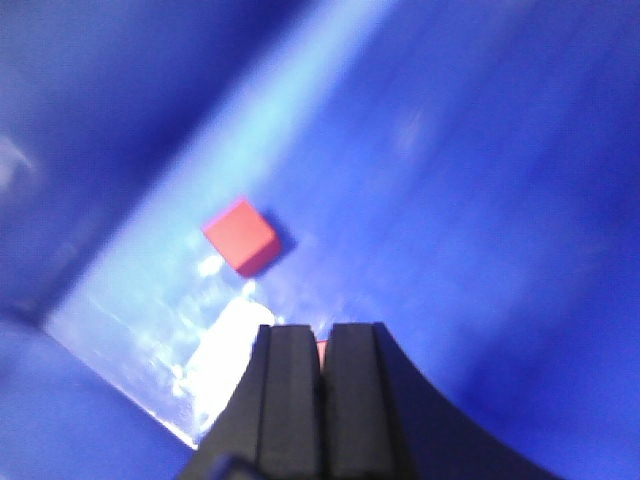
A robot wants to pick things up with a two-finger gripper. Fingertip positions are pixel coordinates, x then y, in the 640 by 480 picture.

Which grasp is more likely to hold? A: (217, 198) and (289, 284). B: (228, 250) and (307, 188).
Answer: A

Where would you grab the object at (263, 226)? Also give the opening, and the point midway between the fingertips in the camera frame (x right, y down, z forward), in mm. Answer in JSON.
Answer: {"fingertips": [[213, 271], [278, 218]], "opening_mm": 59, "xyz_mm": [-52, 15, 355]}

